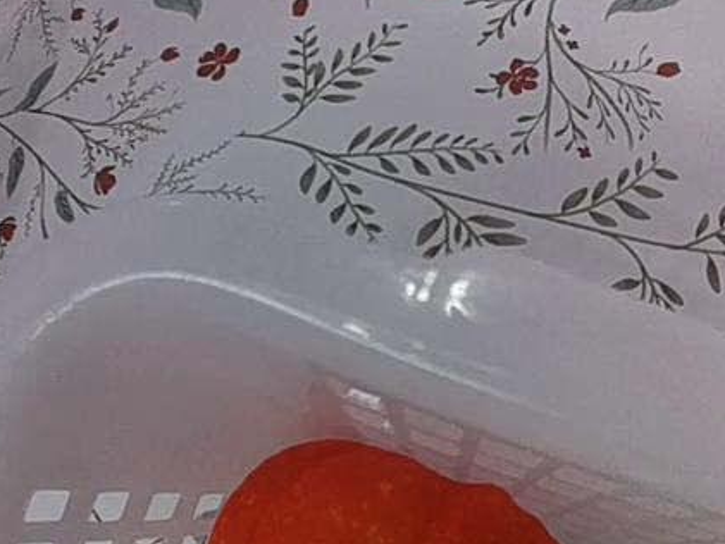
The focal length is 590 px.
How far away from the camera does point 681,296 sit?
0.490 feet

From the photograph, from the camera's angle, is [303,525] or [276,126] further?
[276,126]

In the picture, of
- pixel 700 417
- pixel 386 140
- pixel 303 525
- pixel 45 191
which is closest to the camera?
pixel 303 525

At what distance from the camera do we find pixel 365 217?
0.176 meters

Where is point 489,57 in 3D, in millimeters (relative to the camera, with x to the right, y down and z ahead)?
(41, -70, 180)

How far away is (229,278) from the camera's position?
0.181 m

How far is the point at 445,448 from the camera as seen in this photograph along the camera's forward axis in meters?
0.155

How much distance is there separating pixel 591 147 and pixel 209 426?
144 millimetres

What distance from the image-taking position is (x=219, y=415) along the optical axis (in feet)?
0.562

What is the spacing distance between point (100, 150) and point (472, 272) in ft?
0.480

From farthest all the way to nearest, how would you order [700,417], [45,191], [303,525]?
[45,191], [700,417], [303,525]

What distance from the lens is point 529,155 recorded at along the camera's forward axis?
16.9 cm

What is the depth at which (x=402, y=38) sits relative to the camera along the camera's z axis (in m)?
0.189

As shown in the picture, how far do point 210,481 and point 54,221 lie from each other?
11.7 centimetres

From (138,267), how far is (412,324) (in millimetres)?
95

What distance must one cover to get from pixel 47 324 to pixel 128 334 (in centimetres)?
3.9

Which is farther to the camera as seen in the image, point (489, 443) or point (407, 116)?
point (407, 116)

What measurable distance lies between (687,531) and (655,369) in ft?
0.155

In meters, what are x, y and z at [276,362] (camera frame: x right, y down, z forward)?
(-0.026, 0.027, 0.171)

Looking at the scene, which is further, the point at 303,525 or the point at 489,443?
the point at 489,443

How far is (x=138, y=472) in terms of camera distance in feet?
0.567

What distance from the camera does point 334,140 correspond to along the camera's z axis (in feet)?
0.606

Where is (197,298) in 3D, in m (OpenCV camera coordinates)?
(-0.053, 0.008, 0.182)
